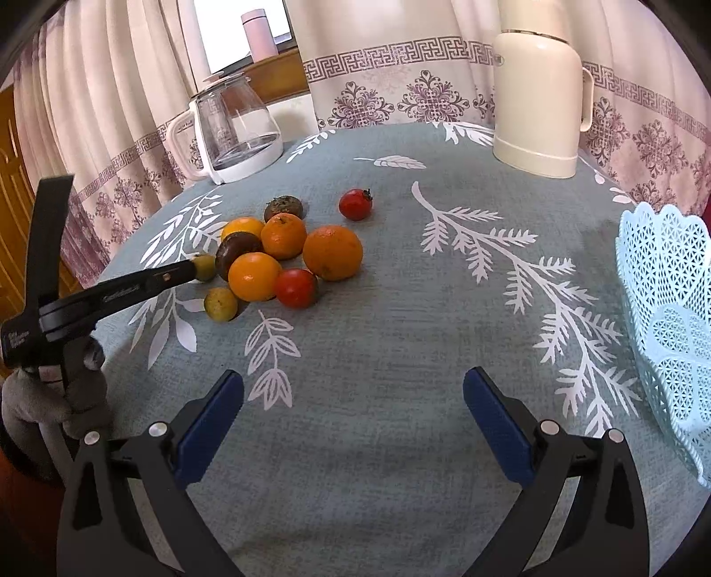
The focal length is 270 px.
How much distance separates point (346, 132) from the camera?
45.6 cm

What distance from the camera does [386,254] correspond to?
200 millimetres

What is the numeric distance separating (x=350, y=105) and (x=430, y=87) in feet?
0.558

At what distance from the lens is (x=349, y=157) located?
356 mm

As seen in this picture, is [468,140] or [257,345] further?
[468,140]

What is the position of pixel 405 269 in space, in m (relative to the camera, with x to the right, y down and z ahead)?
(0.036, -0.016, 0.185)

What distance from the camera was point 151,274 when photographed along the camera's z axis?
0.155 m

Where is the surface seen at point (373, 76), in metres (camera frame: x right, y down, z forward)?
(0.042, -0.443, 0.428)

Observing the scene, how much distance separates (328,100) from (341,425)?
564 mm

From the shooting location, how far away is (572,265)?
6.09 inches

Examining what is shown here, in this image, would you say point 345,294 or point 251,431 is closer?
point 251,431

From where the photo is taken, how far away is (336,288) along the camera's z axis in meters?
0.188

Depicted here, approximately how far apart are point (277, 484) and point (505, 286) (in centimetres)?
17.2

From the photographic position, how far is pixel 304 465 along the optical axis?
0.361 feet

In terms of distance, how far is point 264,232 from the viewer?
8.39 inches

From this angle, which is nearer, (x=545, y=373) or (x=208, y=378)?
(x=545, y=373)

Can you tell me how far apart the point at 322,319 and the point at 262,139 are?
40.1 centimetres
